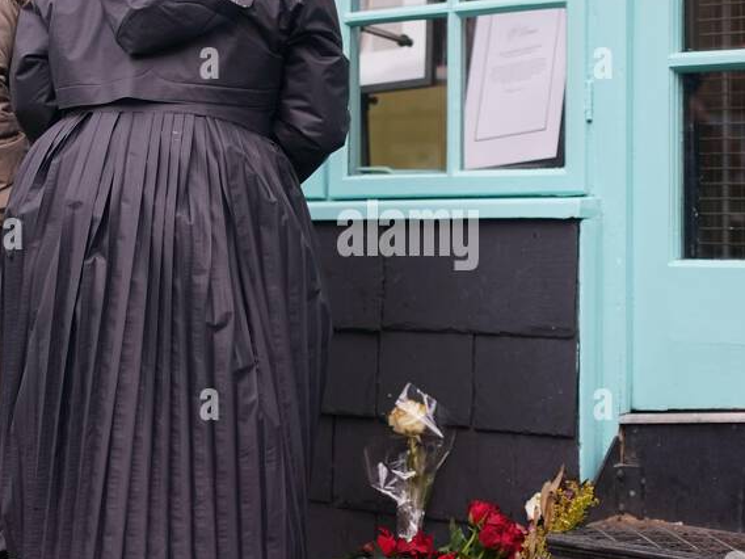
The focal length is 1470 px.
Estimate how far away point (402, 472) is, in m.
3.607
